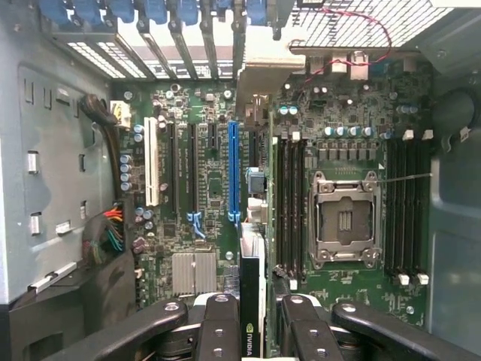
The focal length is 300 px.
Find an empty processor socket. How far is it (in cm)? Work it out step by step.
Position in the image: (345, 218)
Edge pixels: (343, 180), (344, 261)
Span in the image = √((344 - 343)² + (261 - 180)²) = 81 px
Physical span ≈ 8.5 cm
Depth = focal length · physical span / span in the image = 300 · 8.5 / 81 = 31.5 cm
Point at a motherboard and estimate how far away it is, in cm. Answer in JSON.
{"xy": [211, 187], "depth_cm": 30.4}
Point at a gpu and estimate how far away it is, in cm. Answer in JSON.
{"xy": [251, 300], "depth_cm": 12.0}
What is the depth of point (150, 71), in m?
0.271
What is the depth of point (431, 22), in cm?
21.7
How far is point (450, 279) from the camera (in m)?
0.285
